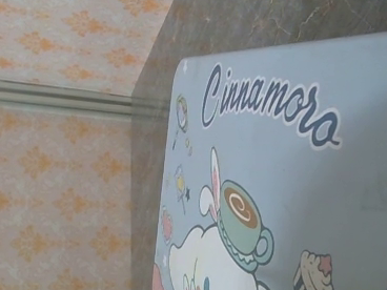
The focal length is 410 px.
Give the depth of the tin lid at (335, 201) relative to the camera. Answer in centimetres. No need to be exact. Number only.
9
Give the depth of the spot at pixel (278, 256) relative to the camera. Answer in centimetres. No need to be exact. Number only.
10
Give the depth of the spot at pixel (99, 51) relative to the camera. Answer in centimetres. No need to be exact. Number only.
66
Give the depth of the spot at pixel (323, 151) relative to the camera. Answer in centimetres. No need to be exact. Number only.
9
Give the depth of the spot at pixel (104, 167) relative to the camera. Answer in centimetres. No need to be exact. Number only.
77
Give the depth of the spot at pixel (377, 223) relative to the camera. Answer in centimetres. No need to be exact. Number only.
8
